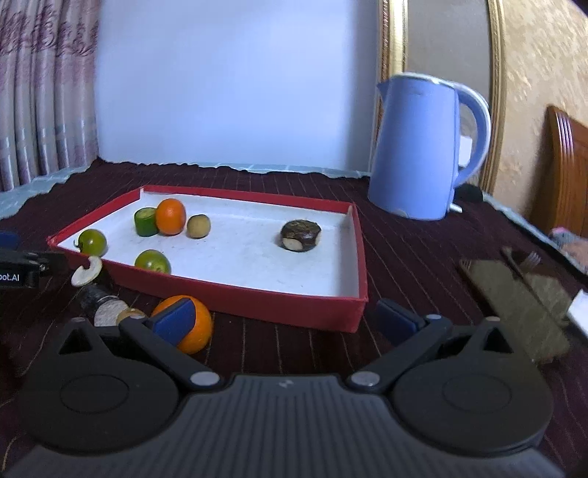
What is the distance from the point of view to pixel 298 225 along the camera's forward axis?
29.2 cm

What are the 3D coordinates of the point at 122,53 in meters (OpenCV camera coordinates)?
(-0.712, -0.784, 0.847)

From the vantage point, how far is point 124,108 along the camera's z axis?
0.956 meters

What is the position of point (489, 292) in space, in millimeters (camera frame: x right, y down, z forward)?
(205, 59, 213)

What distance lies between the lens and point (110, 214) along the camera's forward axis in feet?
1.048

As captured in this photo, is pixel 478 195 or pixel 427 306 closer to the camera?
pixel 427 306

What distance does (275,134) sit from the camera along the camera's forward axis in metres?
0.894

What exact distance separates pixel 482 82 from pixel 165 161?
118.4 centimetres

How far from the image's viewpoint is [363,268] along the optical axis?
0.214 meters

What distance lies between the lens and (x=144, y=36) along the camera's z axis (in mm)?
805

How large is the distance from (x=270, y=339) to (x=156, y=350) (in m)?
0.126

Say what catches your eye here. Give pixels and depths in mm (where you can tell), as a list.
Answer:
- orange fruit [170,217]: 298 mm
- blue kettle [423,147]: 373 mm
- loose orange [195,327]
- dark striped cloth [404,257]: 290 mm
- small brownish fruit [199,226]: 301 mm
- red tray [257,302]: 187 mm

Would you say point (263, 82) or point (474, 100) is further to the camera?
point (263, 82)

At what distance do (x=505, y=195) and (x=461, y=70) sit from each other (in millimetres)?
438

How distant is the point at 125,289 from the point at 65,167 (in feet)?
3.810

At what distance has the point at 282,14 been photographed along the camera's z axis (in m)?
0.706

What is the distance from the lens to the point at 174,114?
0.933 m

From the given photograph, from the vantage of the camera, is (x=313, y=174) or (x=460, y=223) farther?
(x=313, y=174)
